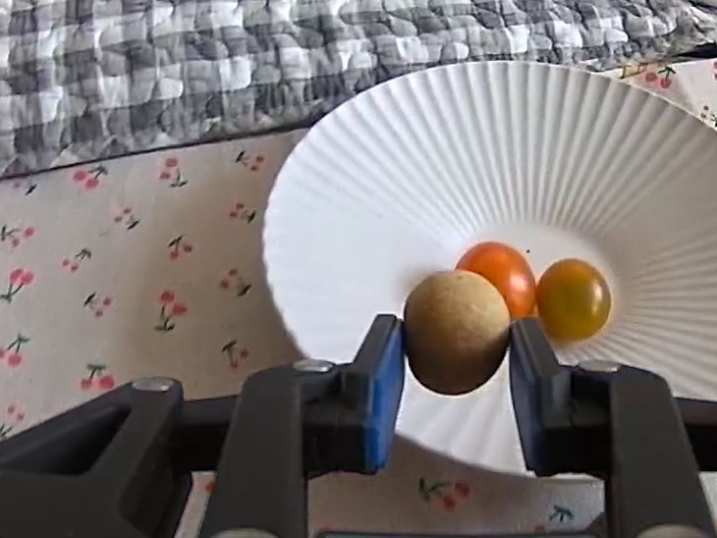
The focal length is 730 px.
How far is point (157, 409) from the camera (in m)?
0.085
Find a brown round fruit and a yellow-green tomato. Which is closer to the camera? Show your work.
Brown round fruit: at (457, 332), depth ≈ 14.2 cm
Yellow-green tomato: at (575, 299), depth ≈ 27.1 cm
Compare the depths: 14.2 < 27.1
Closer to the camera: brown round fruit
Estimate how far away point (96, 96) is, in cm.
32.8
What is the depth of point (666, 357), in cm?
26.1
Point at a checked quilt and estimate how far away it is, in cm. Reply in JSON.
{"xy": [74, 13], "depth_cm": 33.9}
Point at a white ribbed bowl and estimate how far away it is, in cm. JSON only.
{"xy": [665, 170], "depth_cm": 33.0}
